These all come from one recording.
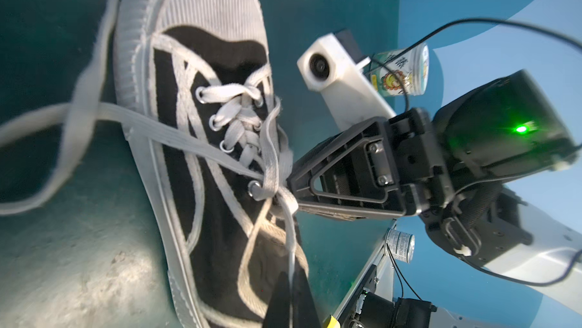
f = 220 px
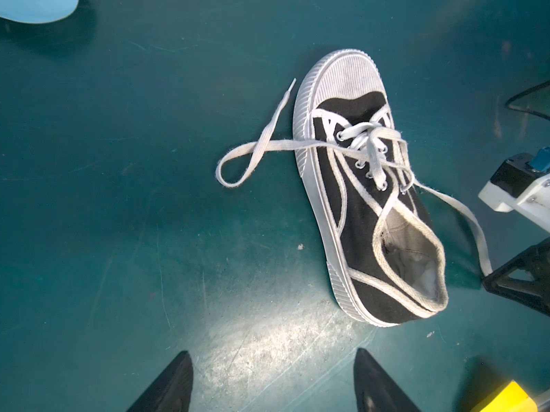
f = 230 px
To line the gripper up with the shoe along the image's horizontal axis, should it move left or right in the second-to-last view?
Left

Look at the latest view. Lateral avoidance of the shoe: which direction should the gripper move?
Left

